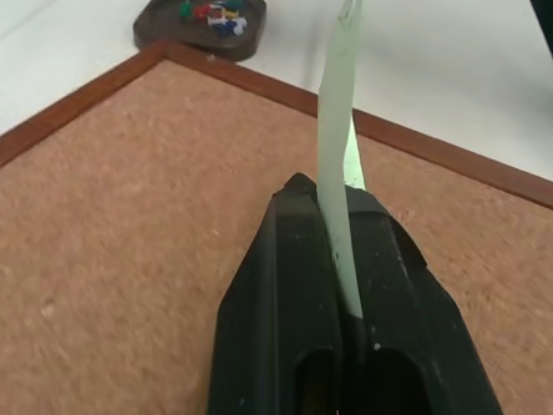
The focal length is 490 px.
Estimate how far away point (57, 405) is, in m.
0.15
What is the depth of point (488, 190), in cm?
23.9
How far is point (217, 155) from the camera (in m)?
0.24
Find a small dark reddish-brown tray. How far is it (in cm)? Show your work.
Pixel: (155, 26)
Edge pixels: (140, 13), (263, 30)
Span in pixels = √((263 - 140)² + (30 - 13)²) = 124 px
True span ≈ 9.2 cm
Depth = focal length · true span / span in pixels = 490 · 9.2 / 124 = 36.4 cm
